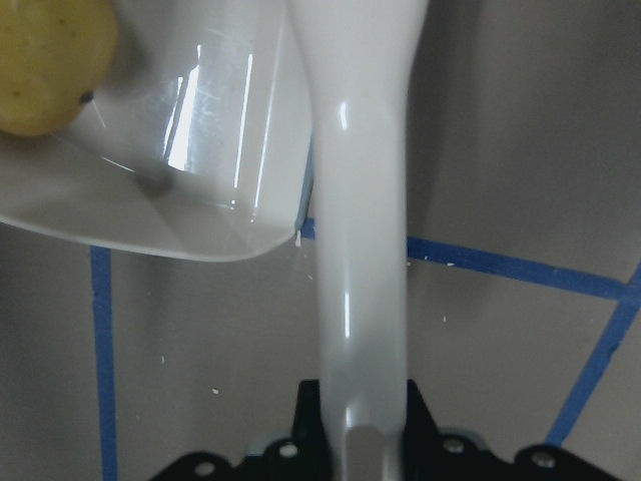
How far is the spot at pixel (x=304, y=438) from where the picture was taken (cm)? Use a full sentence.
Answer:
In this image, the depth of the spot at pixel (x=304, y=438) is roughly 12.0 cm.
How far is the spot at pixel (x=543, y=31) from where the picture was taken (cm)? Use a full sentence.
Answer:
In this image, the depth of the spot at pixel (x=543, y=31) is roughly 16.3 cm.
How far is the spot at pixel (x=106, y=364) from where the picture was taken (cm)? Use a full sentence.
Answer:
In this image, the depth of the spot at pixel (x=106, y=364) is roughly 25.0 cm.
How far is the spot at pixel (x=234, y=446) from where the picture was taken (cm)? Use a full sentence.
Answer:
In this image, the depth of the spot at pixel (x=234, y=446) is roughly 26.6 cm.
How far is the spot at pixel (x=519, y=158) from where the picture was taken (cm)? Use a full sentence.
Answer:
In this image, the depth of the spot at pixel (x=519, y=158) is roughly 18.2 cm.
How far is the spot at pixel (x=554, y=160) from where the picture was taken (cm)? Use a full sentence.
Answer:
In this image, the depth of the spot at pixel (x=554, y=160) is roughly 18.1 cm.
